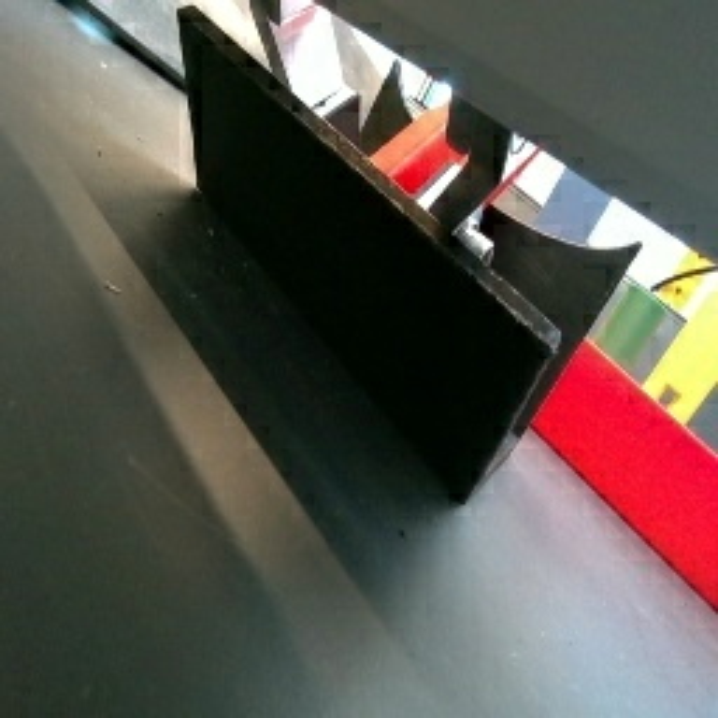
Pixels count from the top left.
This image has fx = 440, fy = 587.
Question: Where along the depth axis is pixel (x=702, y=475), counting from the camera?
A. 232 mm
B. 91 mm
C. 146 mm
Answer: A

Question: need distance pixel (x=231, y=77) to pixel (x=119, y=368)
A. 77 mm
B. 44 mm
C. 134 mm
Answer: A

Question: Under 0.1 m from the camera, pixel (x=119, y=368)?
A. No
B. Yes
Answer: B

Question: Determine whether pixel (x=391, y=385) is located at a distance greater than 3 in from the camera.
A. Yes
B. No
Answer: A

